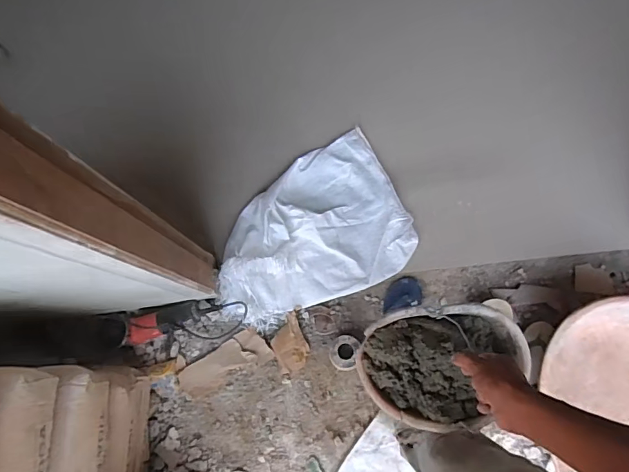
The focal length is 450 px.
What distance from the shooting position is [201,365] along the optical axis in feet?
3.94

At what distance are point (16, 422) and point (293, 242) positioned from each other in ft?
2.35

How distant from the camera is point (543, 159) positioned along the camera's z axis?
198.0cm

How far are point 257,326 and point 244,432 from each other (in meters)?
0.28

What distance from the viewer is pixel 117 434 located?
3.074 ft

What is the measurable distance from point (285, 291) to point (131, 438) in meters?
0.50

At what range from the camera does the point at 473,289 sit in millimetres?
1258

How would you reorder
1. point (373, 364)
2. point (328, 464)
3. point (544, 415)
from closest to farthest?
point (544, 415), point (373, 364), point (328, 464)

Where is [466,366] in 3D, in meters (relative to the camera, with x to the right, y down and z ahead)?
(0.200, 0.172, 0.591)

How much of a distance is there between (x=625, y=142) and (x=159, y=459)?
2.08 meters

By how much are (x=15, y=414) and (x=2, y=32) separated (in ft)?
3.97

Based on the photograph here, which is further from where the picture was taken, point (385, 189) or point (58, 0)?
point (58, 0)

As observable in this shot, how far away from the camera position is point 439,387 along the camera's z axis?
32.22 inches

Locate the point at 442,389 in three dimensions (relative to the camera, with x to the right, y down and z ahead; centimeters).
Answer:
(23.3, 27.8, 81.5)

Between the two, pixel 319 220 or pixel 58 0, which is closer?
pixel 319 220

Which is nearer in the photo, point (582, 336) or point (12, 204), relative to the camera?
point (12, 204)

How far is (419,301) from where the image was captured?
1.24 metres

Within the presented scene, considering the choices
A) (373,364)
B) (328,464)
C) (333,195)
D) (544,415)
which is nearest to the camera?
(544,415)

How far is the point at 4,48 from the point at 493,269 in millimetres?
1555

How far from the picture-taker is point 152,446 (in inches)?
46.45

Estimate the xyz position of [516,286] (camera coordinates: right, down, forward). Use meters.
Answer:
(0.561, 0.140, 1.246)

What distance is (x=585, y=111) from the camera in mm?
1855

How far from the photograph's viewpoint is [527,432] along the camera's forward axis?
0.50 meters
